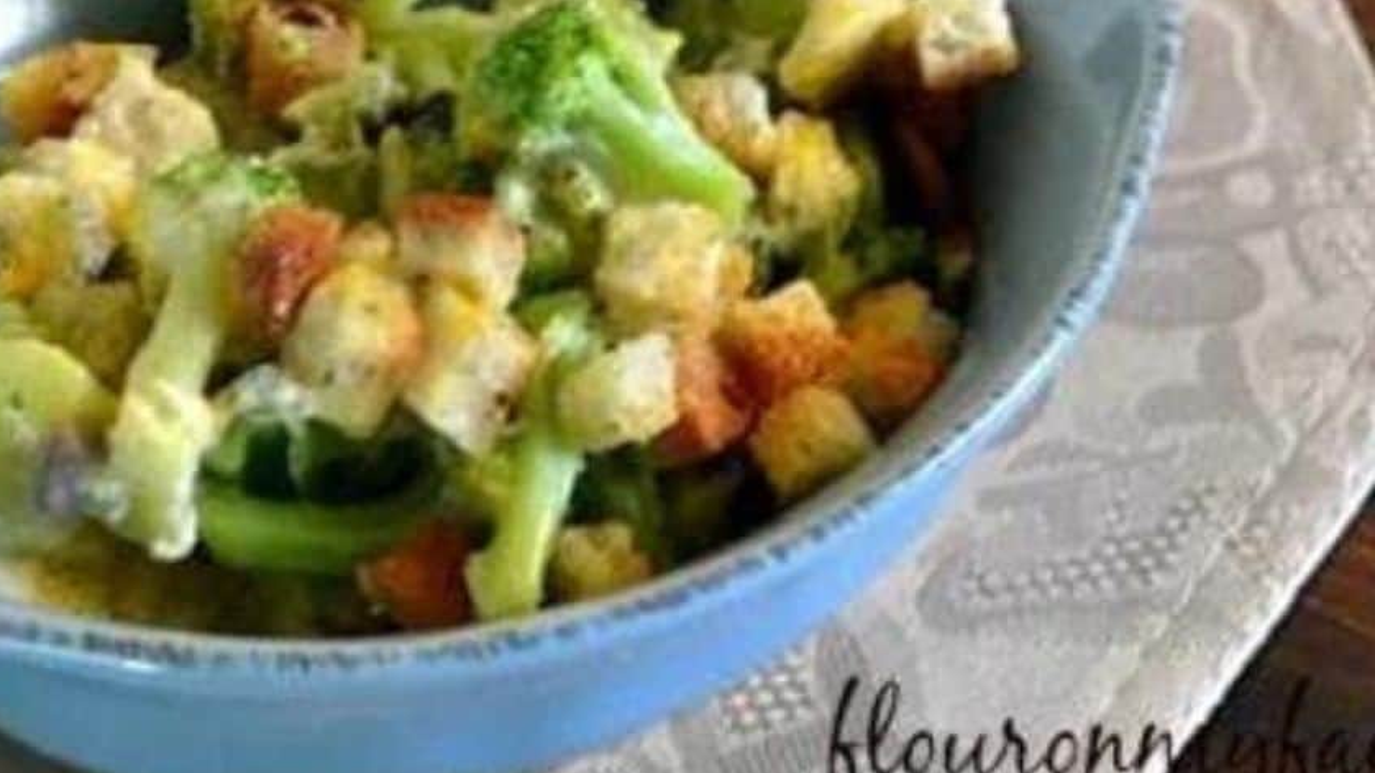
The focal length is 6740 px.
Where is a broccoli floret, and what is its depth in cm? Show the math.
Position in the image: (181, 347)
Opposite edges: (137, 544), (219, 158)
Span in pixels = sqrt((219 - 137)^2 + (544 - 158)^2) = 395 px
Real span ≈ 4.2 cm
Distance = focal length * real span / span in pixels = 6740 * 4.2 / 395 = 71.7 cm
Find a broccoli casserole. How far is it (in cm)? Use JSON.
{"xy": [422, 269], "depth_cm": 71.8}
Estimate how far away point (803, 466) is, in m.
0.724
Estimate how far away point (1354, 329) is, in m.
0.808
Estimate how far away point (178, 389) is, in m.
0.710
